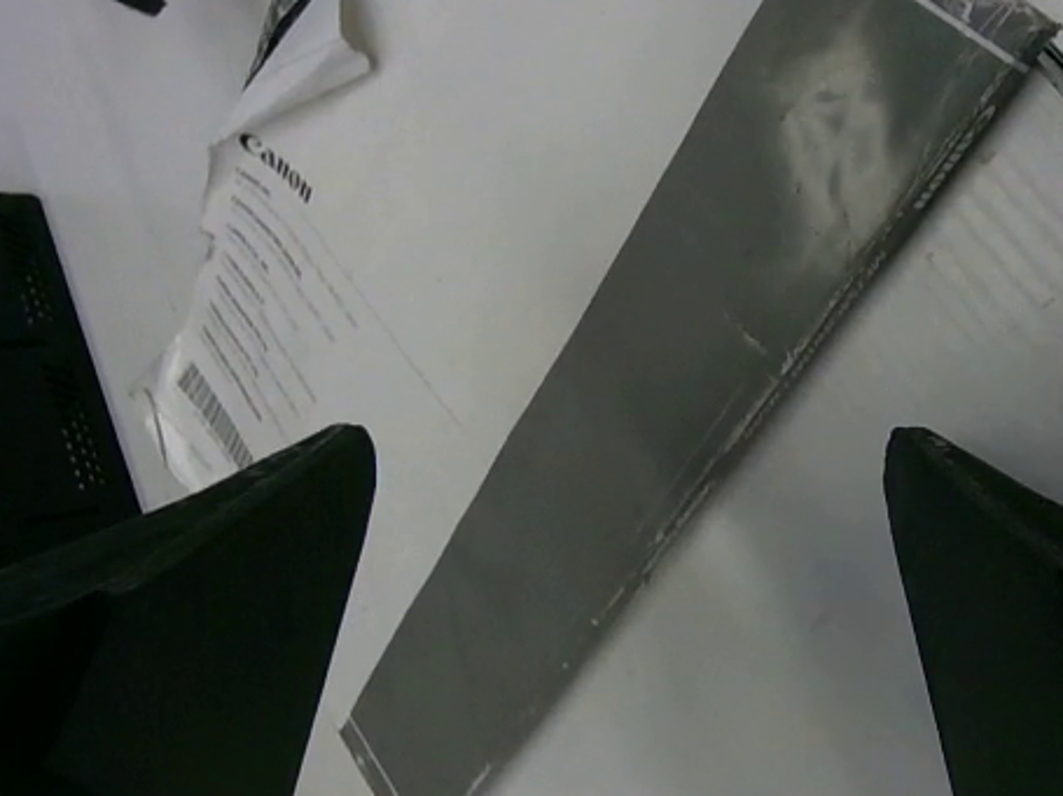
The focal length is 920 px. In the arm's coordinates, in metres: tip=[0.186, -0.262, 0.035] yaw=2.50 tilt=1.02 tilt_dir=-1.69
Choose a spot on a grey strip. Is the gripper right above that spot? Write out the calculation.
Grey strip: at (704, 316)
Going straight down, the gripper lands at: (762, 424)
Offset right in the image ≈ -0.013 m
Offset up in the image ≈ 0.020 m
Image right, in the arm's axes = (cos(yaw), sin(yaw)) = (cos(2.50), sin(2.50)) = (-0.801, 0.598)
Image up, in the arm's axes = (-sin(yaw), cos(yaw)) = (-0.598, -0.801)
Move = offset right × image right + offset up × image up = -0.013 × (-0.801, 0.598) + 0.020 × (-0.598, -0.801) = (-0.002, -0.024) m
Goal = tip + move = (0.186, -0.262) + (-0.002, -0.024) = (0.184, -0.286) m
Length of the move = √((-0.002)² + (-0.024)²) = 0.024 m
Lined up (within 0.02 m)? 0.024 ≥ 0.02, so no
